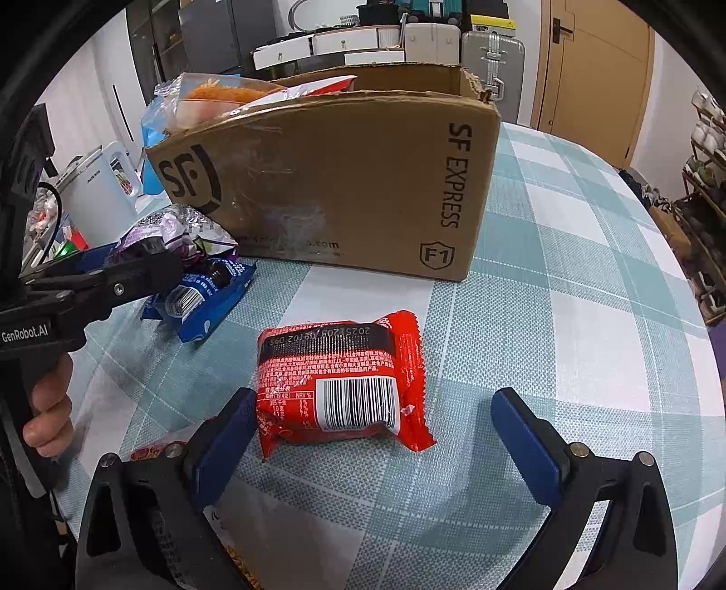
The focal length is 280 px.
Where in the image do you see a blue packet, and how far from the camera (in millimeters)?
(199, 299), 144 millimeters

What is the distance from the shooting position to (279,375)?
10.1 centimetres

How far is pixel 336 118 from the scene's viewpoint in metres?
0.10

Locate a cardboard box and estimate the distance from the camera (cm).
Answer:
[344, 181], 13.1 cm

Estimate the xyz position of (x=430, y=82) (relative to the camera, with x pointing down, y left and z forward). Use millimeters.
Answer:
(-217, -51, 191)

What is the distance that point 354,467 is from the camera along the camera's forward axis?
11.7 cm

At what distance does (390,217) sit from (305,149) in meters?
0.06

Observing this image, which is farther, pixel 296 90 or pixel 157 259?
pixel 296 90

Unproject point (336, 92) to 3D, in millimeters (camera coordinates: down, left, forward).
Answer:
(-96, 17, 92)

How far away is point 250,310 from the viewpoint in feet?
0.57

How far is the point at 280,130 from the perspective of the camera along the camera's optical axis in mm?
110

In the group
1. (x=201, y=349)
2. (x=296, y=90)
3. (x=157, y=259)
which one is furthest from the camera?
(x=201, y=349)

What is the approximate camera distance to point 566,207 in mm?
231

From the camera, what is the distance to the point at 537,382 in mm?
133

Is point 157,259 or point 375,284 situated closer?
point 157,259

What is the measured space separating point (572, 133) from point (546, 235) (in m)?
2.72

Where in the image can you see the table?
(567, 253)

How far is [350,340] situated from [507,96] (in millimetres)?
2387

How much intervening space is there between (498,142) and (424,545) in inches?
18.72

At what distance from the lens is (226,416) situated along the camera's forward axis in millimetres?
85

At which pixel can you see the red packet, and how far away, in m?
(340,390), 0.097 m
